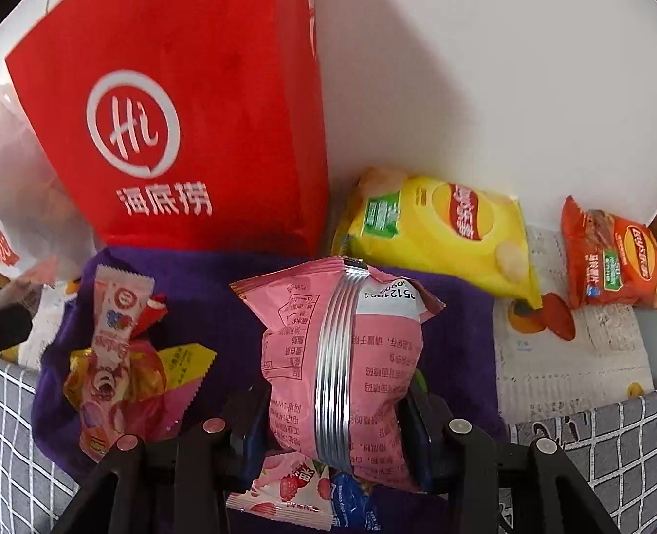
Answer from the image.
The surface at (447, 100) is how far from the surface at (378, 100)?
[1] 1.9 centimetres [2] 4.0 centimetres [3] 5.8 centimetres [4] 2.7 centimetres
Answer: 3
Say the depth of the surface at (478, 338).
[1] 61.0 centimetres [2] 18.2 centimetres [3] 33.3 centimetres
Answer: 2
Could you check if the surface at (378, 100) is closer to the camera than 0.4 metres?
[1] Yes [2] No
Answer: 1
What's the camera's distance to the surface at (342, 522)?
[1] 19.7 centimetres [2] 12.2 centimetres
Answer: 2
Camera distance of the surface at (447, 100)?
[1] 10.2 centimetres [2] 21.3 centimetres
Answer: 2
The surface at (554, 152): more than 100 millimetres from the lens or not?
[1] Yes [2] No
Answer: 1
